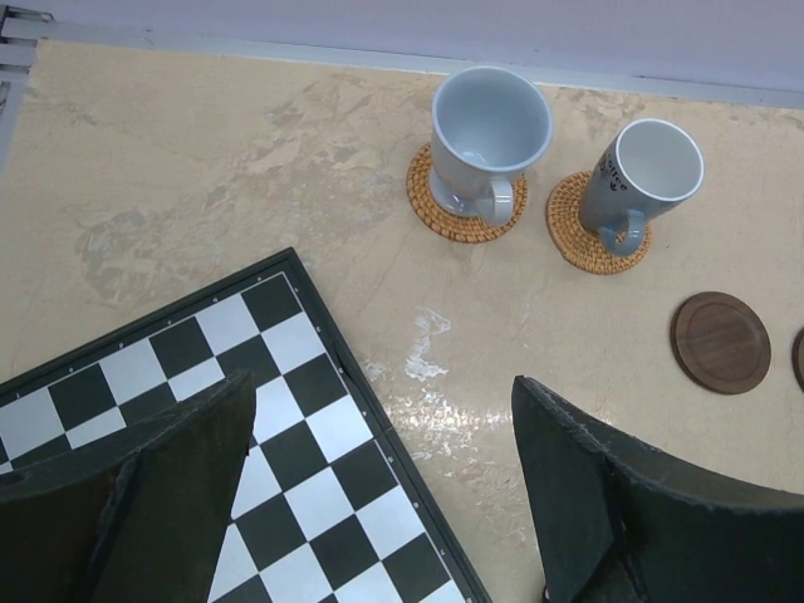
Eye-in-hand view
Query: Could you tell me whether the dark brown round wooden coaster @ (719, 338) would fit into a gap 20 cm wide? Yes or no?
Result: yes
